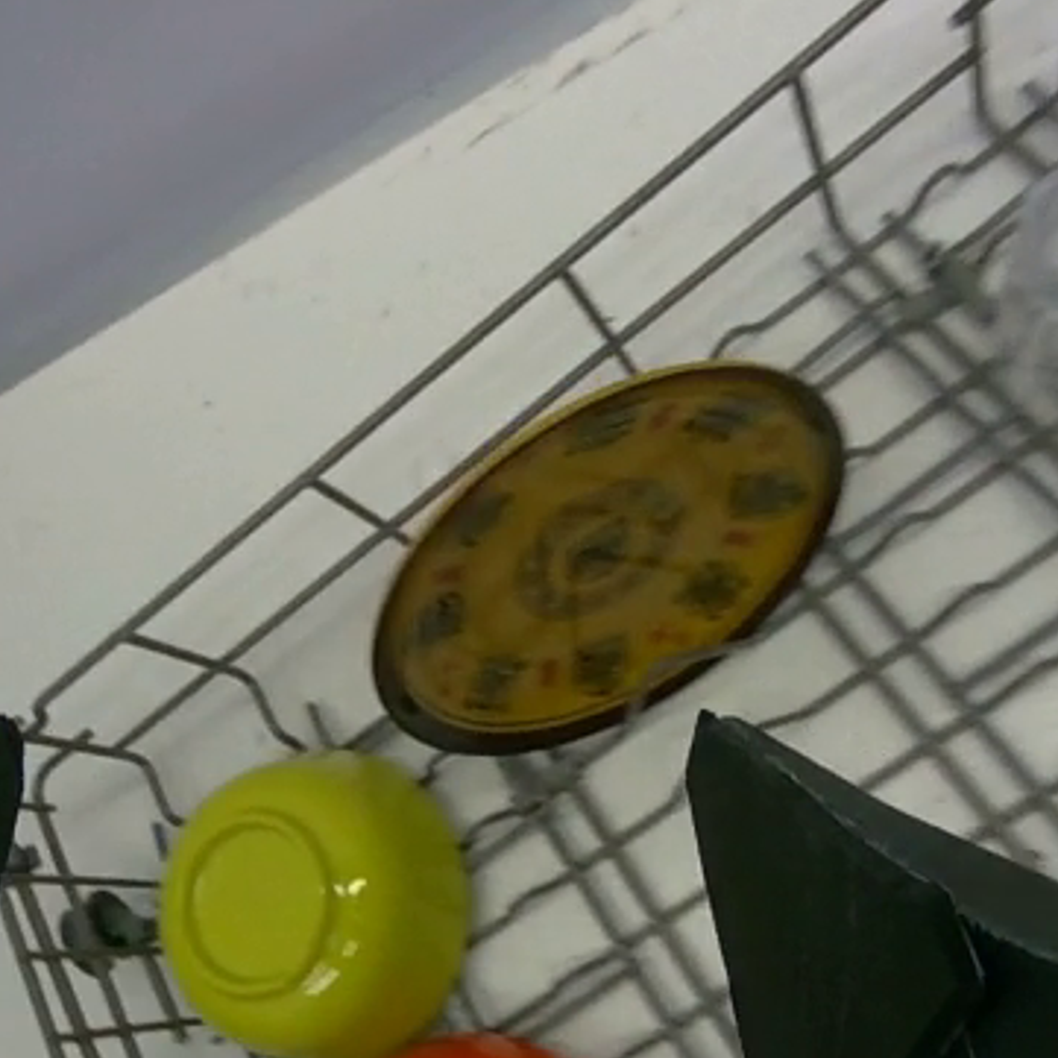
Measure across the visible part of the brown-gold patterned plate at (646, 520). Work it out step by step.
Physical size ≈ 14.5 cm
Opposite edges: (382, 696), (832, 415)
Size in the image = √((832 − 382)² + (696 − 415)²) = 531 px
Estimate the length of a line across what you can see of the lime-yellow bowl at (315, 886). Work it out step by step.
Physical size ≈ 10.2 cm
Opposite edges: (162, 908), (467, 908)
Size in the image = 467 − 162 = 305 px
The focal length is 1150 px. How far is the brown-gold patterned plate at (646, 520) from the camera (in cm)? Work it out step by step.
Distance = focal length × physical size / size in the image = 1150 × 14.5 / 531 = 31.4 cm
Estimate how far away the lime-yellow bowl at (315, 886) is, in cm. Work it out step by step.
Distance = focal length × physical size / size in the image = 1150 × 10.2 / 305 = 38.5 cm
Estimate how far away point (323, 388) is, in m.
0.482
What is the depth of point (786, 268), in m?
0.400
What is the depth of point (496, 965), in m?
0.389
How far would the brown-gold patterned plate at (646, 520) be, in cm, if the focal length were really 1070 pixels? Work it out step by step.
Distance = focal length × physical size / size in the image = 1070 × 14.5 / 531 = 29.2 cm
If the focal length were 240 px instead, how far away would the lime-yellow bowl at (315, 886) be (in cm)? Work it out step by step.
Distance = focal length × physical size / size in the image = 240 × 10.2 / 305 = 8.0 cm
